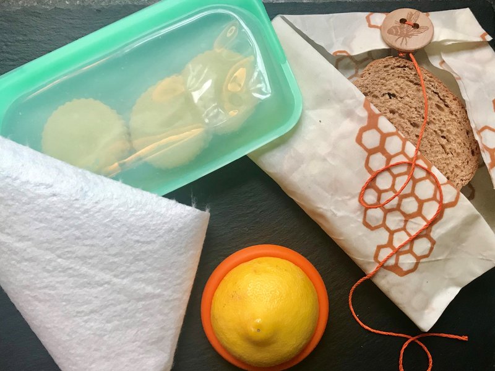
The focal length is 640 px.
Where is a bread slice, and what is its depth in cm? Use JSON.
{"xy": [409, 113], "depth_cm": 37.7}
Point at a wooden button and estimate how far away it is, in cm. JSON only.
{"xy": [407, 30], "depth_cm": 37.8}
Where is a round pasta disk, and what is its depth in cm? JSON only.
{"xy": [167, 126], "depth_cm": 36.9}
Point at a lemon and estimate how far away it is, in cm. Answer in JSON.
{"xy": [264, 311], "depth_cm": 34.0}
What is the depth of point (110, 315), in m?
0.35
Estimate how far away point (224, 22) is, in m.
0.38
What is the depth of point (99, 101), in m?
0.37
